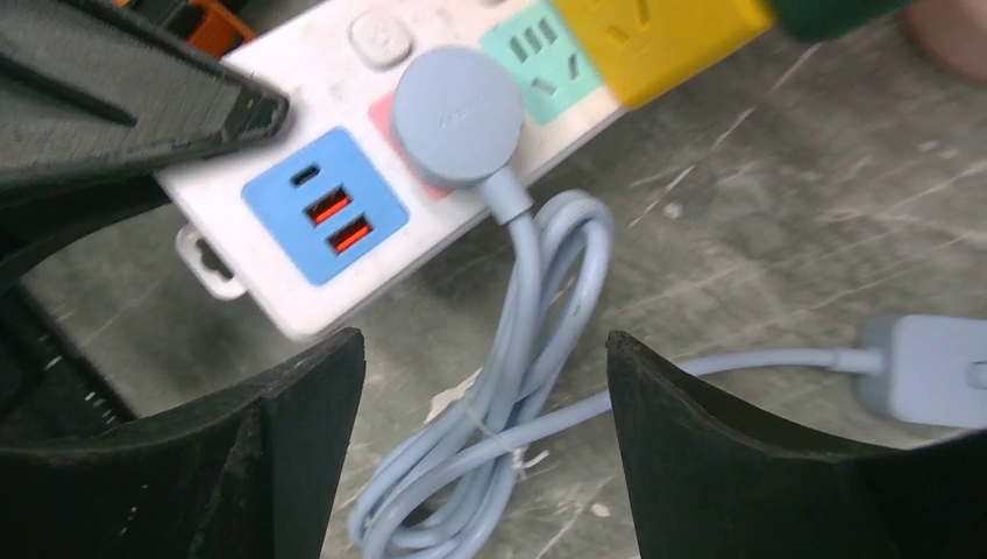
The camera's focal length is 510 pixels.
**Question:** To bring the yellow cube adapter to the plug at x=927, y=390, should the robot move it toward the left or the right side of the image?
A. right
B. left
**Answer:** A

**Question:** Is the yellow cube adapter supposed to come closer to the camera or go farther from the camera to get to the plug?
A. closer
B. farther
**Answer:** B

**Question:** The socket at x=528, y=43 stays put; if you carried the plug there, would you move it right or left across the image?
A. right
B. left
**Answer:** B

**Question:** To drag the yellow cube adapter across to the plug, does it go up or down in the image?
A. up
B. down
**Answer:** B

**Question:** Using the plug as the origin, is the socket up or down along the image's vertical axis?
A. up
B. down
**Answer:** A

